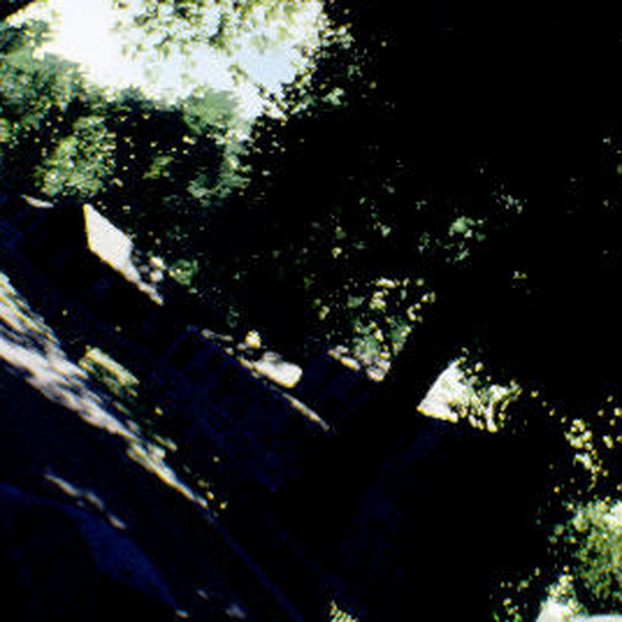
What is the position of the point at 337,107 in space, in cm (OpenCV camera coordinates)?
(134, -959, 3409)

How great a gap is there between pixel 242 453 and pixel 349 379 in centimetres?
691

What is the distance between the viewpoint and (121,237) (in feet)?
199

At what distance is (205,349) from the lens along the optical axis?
54.4m

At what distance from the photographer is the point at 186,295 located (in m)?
64.8

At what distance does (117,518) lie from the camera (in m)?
19.1

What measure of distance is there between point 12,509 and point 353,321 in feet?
223

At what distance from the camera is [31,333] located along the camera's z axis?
3630 cm

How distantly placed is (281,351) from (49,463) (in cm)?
6281

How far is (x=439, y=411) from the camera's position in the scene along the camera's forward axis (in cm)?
3999

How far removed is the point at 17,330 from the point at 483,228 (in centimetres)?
1974

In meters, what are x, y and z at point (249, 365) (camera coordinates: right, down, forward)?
(-2.99, 2.65, 44.22)

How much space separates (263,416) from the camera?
47139 mm

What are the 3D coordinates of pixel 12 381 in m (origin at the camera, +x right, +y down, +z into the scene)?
(-8.33, 1.73, 24.45)

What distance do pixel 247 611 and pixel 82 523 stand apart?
1087 cm

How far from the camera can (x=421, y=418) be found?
131 ft

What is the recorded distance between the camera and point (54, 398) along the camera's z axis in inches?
1050
